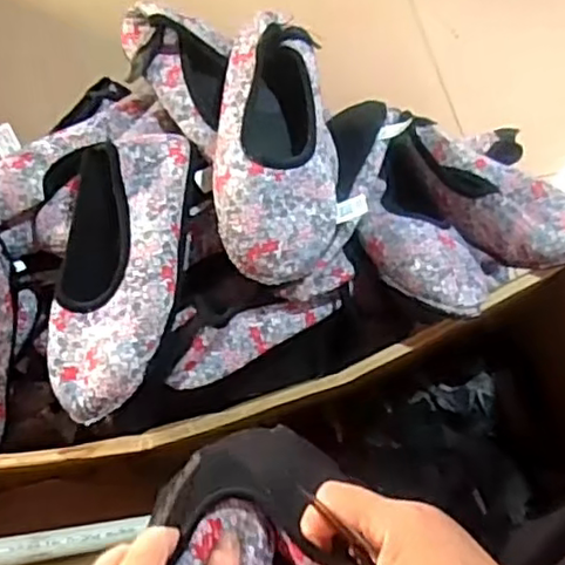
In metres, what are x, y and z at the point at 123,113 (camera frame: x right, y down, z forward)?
(-0.154, -0.164, 0.720)

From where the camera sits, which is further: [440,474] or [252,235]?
[440,474]

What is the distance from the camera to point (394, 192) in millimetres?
755

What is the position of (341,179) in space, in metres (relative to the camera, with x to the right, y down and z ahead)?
(0.055, -0.095, 0.691)

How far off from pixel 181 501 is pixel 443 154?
48.5 centimetres

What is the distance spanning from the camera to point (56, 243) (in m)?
0.674

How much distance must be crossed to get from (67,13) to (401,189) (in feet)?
2.786

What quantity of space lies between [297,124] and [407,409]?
13.56 inches

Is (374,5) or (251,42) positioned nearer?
(251,42)

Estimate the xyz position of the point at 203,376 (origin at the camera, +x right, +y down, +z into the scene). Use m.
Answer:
(-0.065, 0.077, 0.603)

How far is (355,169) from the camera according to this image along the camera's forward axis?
2.270ft

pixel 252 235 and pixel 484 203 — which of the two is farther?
pixel 484 203

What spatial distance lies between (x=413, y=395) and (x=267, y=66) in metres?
0.389

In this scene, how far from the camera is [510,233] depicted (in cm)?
65.7

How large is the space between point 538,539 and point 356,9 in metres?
0.959

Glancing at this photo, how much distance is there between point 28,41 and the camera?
1302mm

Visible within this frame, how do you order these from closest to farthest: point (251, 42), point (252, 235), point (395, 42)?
point (252, 235), point (251, 42), point (395, 42)

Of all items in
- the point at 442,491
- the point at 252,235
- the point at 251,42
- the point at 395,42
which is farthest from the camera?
the point at 395,42

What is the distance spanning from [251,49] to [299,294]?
219mm

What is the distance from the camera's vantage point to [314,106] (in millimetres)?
640

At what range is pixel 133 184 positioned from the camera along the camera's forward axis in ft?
2.094

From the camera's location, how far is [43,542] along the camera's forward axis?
648mm

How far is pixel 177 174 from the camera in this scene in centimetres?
63.8
